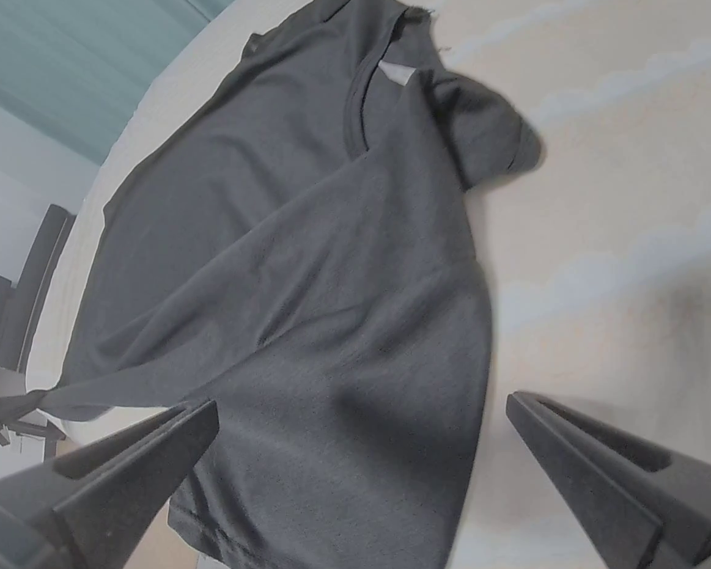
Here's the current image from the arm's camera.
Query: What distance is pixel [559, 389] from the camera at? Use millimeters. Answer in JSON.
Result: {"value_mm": 88}
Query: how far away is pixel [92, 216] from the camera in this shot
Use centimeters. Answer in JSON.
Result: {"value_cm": 69.0}
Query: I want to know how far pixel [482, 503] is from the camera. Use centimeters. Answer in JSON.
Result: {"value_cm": 9.0}
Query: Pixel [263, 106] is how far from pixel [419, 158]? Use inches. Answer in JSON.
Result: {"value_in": 8.1}
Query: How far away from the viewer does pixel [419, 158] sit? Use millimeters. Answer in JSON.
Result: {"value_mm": 128}
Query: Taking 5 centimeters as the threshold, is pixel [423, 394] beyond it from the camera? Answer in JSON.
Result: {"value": true}
